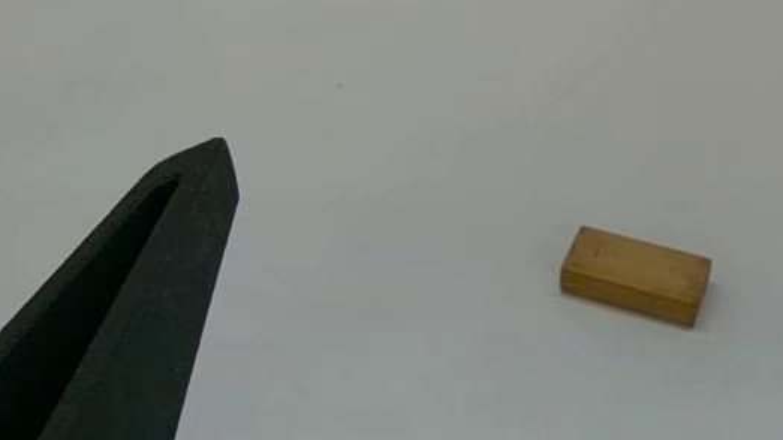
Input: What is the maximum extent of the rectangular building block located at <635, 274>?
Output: Around 2.2in
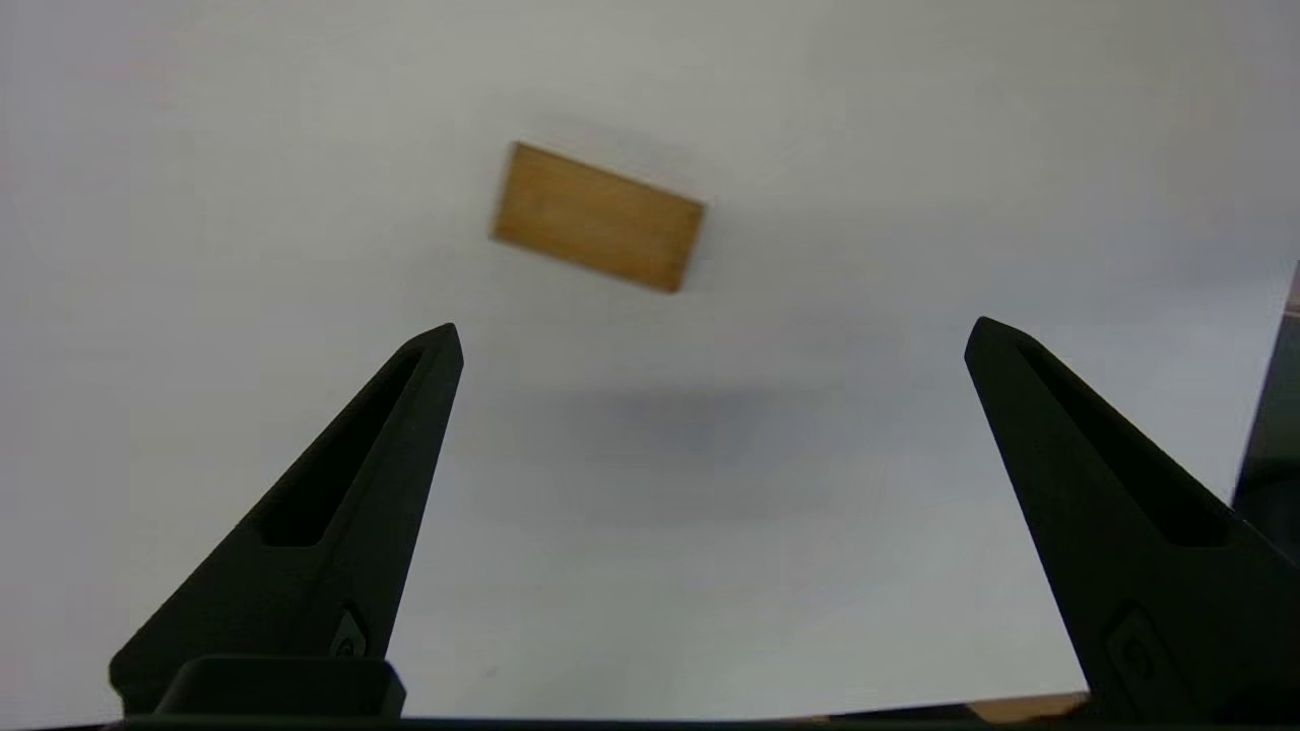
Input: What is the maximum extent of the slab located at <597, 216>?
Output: Around 2.4in
